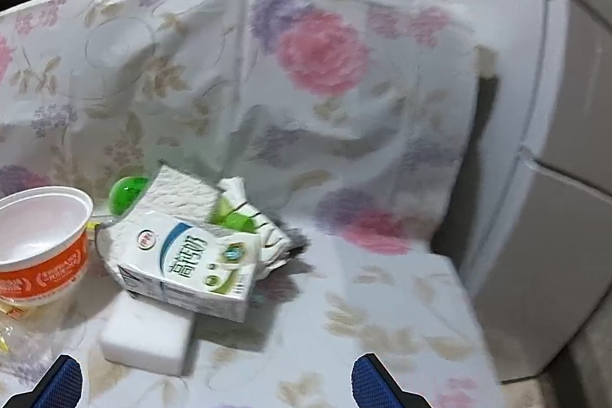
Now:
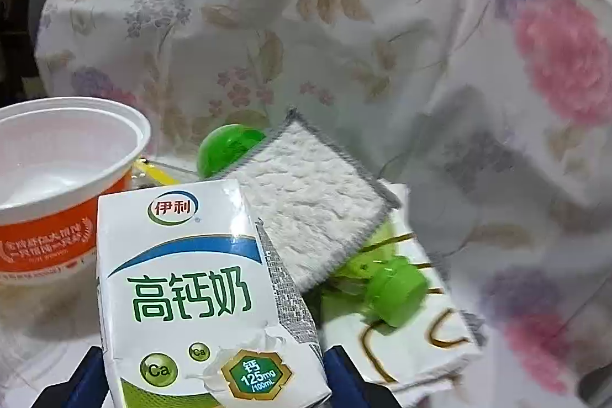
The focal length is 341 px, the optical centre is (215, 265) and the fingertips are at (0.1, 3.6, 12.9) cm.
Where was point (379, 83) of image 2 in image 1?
[202, 123]
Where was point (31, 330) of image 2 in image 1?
[61, 327]
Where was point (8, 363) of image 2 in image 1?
[56, 346]
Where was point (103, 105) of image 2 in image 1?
[49, 190]
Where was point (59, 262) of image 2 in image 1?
[68, 278]
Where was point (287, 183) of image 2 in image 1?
[169, 199]
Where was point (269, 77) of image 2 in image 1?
[136, 141]
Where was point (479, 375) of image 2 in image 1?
[328, 262]
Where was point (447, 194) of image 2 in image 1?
[265, 170]
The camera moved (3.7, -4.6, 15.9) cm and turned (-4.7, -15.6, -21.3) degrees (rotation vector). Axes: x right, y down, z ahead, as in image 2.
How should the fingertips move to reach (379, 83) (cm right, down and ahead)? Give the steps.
In image 1: (202, 123)
Lens distortion: too large to triangulate
Depth ≈ 20.4 cm
Right of the camera ≈ 12.1 cm
Down from the camera ≈ -13.4 cm
Offset = (right, down, depth) - fingertips = (12.1, -13.4, 20.4) - (0.1, 3.6, 12.9) = (12.0, -17.0, 7.5) cm
Is that point where the fingertips would close? no
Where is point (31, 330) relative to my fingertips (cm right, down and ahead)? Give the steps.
In image 1: (61, 327)
Lens distortion: significant, but it mostly cancels in the depth
Corrected for the turn = (61, 327) rotated by (4.7, 15.6, 21.3) degrees = (156, 257)
Parallax in x = 156 - 31 = 125 px
Pixels from centre = 156 - 215 = -59 px
Depth = (focal length · move right - pixels from centre · move ahead) / parallax = (341 · 3.7 - (-59) · 15.9) / 125 = (1261.7 - (-938.1)) / 125 = 2199.8 / 125 = 17.6 cm
Right of the camera ≈ -10.7 cm
Down from the camera ≈ 3.9 cm
Offset = (right, down, depth) - fingertips = (-10.7, 3.9, 17.6) - (0.1, 3.6, 12.9) = (-10.8, 0.3, 4.7) cm
Is that point where the fingertips would close? no
